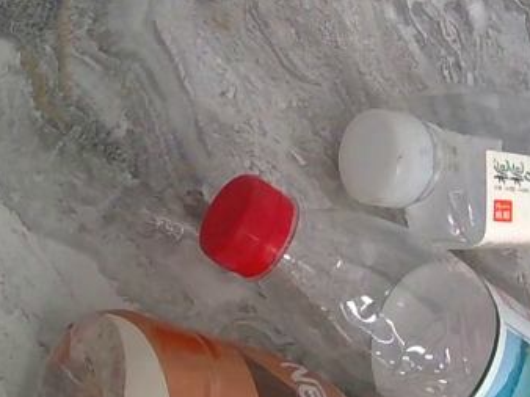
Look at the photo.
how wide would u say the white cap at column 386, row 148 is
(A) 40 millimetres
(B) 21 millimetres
A
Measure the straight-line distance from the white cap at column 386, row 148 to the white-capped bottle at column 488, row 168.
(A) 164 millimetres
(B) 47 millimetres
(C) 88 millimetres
B
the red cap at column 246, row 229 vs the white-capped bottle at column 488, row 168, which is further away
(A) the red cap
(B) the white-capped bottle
B
